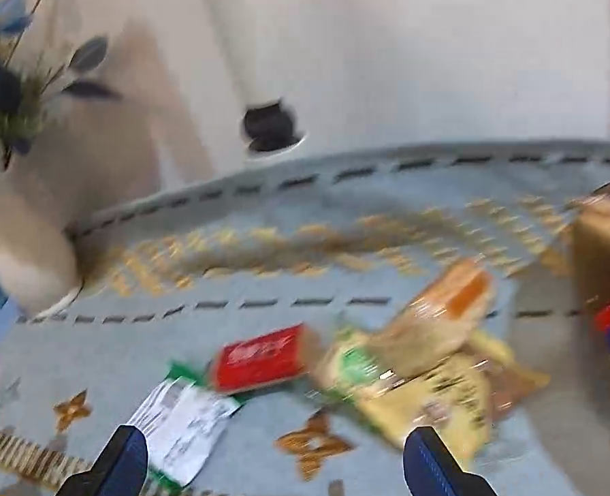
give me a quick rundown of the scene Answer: A light blue patterned cloth covers the surface, with a few small packets and wrapped items lying on it in front of the gripper. A vase with dark blue-grey leaves stands at the left, and part of a brown object shows at the right edge. Behind it all is a pale wall or panel with a small dark item near it.
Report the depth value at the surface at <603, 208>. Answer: 7.6 inches
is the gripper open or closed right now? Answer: It's open, with a wide gap between the two fingers.
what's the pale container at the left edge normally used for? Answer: holding flowers or stems
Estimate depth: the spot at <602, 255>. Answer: 7.6 inches
